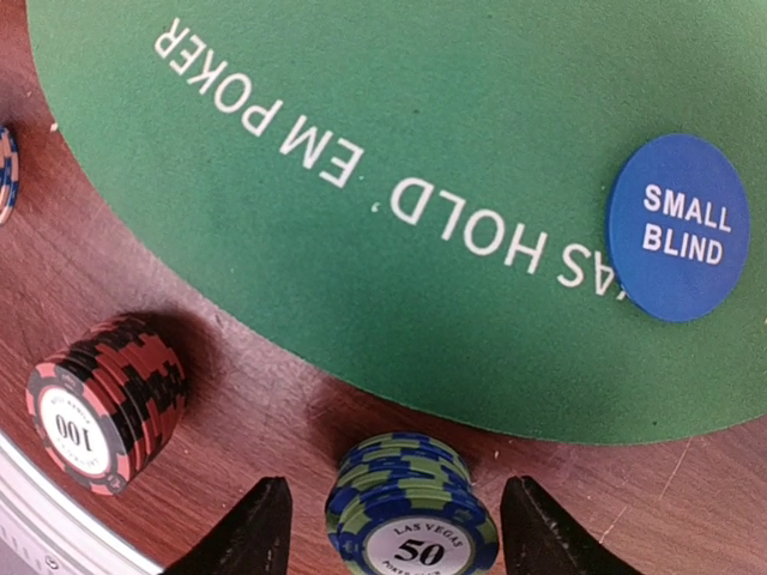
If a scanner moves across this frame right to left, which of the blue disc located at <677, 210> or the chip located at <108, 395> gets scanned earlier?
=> the blue disc
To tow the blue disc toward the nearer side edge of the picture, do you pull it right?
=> yes
